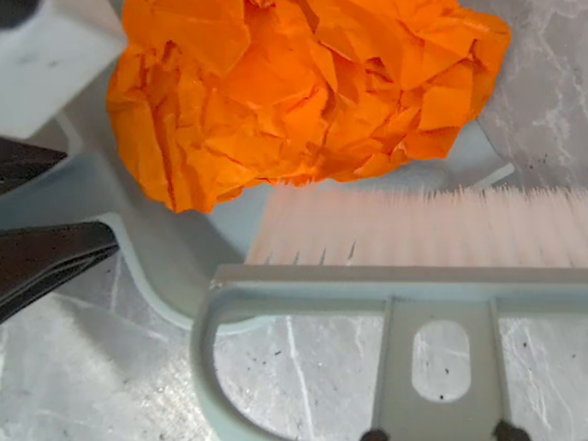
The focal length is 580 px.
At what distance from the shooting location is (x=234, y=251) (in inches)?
8.18

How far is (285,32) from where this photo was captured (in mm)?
181

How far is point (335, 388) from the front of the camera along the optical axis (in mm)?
202

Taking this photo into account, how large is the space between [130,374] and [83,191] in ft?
0.205

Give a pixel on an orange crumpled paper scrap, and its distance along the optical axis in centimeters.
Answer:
(299, 59), 18.0 centimeters

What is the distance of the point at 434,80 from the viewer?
0.173 meters

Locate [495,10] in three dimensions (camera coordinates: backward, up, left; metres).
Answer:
(-0.185, 0.068, -0.069)

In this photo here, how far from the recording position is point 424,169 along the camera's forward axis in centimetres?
19.3

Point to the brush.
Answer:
[442,229]

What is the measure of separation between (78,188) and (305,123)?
69 mm

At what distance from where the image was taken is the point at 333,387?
0.202 metres

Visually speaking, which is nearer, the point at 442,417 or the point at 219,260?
the point at 442,417

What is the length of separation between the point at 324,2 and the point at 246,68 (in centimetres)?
3.1

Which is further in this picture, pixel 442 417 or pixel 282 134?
pixel 282 134

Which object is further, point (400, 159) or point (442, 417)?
point (400, 159)

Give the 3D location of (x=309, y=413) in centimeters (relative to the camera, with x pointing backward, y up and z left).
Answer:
(-20.5, -5.8, -0.7)

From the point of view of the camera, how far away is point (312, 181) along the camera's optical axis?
18.5 cm

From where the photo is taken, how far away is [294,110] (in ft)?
0.592

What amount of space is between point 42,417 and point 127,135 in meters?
0.095
